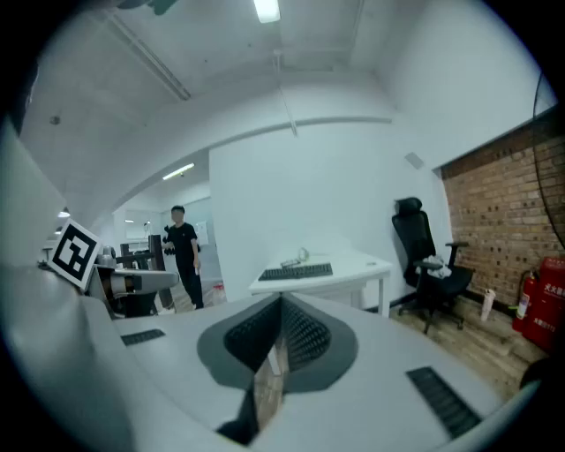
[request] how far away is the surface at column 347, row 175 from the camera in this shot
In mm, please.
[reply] 1180 mm
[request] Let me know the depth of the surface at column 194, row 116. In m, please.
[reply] 1.363 m
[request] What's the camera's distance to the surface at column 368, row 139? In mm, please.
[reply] 1166 mm
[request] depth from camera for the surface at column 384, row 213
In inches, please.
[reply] 44.3 in
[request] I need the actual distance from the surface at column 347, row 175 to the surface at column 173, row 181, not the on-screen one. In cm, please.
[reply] 444.4 cm
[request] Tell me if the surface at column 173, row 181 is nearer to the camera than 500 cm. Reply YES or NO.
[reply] YES
